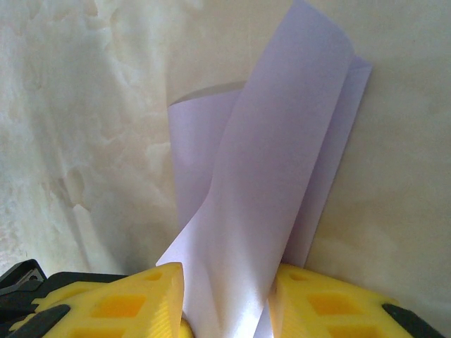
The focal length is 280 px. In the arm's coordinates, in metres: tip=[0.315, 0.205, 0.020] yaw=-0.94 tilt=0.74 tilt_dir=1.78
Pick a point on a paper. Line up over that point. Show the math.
Paper: at (275, 162)
Where the gripper would land: (235, 271)
Error right in the picture ≈ 0.013 m
Error up in the picture ≈ 0.039 m
Picture right, in the arm's axes = (cos(yaw), sin(yaw)) = (cos(-0.94), sin(-0.94)) = (0.590, -0.808)
Picture up, in the arm's axes = (-sin(yaw), cos(yaw)) = (0.808, 0.590)
Move = error right × picture right + error up × picture up = 0.013 × (0.590, -0.808) + 0.039 × (0.808, 0.590) = (0.039, 0.013) m
Goal = tip + move = (0.315, 0.205) + (0.039, 0.013) = (0.354, 0.218) m
Distance to move = √(0.039² + 0.013²) = 0.041 m
Lined up already (within 0.02 m)? 0.041 ≥ 0.02, so no
